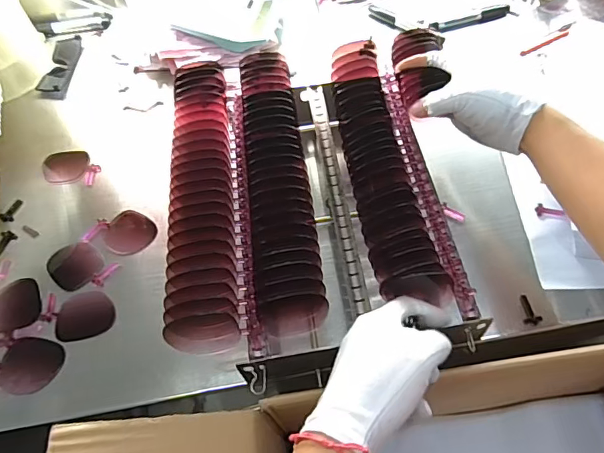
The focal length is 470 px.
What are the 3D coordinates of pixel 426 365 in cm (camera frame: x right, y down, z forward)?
(8.1, 8.9, 30.2)

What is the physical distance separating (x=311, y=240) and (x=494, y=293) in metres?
0.29

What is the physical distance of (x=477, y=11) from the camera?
2.280ft

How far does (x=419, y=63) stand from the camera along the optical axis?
0.46 meters

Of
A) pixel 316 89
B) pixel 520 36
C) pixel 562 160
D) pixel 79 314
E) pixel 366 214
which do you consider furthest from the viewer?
pixel 520 36

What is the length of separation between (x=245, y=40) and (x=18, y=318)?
1.422ft

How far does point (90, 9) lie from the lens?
74.6cm

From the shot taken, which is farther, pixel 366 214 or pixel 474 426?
pixel 474 426

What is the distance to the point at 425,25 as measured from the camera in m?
0.69

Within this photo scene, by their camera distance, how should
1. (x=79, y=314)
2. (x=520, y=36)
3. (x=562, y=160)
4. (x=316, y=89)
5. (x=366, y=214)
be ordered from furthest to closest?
(x=520, y=36)
(x=316, y=89)
(x=79, y=314)
(x=366, y=214)
(x=562, y=160)

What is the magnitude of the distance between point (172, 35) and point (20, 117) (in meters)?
0.23

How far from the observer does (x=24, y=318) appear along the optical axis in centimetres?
48.8

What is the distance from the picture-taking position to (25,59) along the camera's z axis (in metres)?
0.66

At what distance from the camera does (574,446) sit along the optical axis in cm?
46.5

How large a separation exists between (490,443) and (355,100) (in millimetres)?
373

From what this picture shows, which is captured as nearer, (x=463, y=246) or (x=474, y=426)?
(x=474, y=426)

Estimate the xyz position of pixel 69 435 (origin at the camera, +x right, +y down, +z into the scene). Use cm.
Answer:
(-14.5, 13.1, 31.7)

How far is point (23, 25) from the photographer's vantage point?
25.88 inches

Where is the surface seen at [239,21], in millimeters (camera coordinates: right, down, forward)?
(-89, -297, 671)

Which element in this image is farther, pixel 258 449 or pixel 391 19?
pixel 391 19

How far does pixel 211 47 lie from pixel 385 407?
0.55 meters

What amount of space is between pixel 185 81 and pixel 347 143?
0.18 m

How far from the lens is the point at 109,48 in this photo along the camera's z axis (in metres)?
0.72
